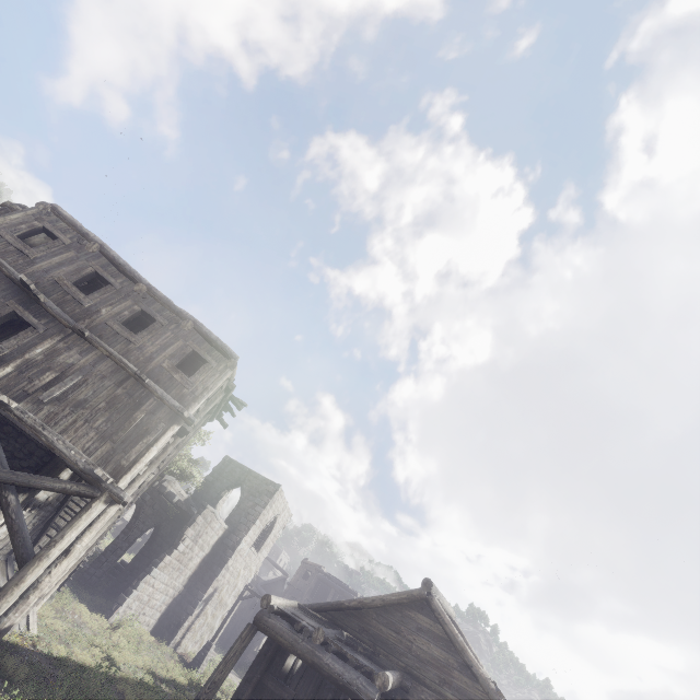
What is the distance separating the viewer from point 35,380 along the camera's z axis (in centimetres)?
1038

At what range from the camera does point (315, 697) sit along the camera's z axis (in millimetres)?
11352

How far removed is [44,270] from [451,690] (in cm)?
1914

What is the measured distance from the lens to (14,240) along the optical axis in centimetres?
1180

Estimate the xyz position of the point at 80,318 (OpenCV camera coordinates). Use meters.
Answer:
(-9.09, -1.05, 11.80)

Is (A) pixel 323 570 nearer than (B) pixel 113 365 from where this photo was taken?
No

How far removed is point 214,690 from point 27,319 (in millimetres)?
12716

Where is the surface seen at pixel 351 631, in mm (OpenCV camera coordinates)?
(60, 10316, 12820)

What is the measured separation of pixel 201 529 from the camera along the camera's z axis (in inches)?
899

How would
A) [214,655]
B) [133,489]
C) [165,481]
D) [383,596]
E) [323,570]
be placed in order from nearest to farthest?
[133,489]
[383,596]
[165,481]
[214,655]
[323,570]

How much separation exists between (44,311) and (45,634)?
1206 cm

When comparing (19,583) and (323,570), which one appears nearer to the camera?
(19,583)

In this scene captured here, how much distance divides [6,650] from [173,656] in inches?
588

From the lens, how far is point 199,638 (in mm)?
24281

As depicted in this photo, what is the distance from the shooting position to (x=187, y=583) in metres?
23.3

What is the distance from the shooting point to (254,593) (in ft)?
80.7

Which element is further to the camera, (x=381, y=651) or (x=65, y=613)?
(x=65, y=613)

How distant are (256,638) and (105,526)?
29.9 m

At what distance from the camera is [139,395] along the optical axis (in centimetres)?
1150

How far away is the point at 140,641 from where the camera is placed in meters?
19.4

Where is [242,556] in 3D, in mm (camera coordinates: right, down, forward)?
(-8056, 15417, 26172)

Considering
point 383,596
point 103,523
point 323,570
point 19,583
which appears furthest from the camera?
point 323,570

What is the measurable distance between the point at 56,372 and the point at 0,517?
4.48 meters
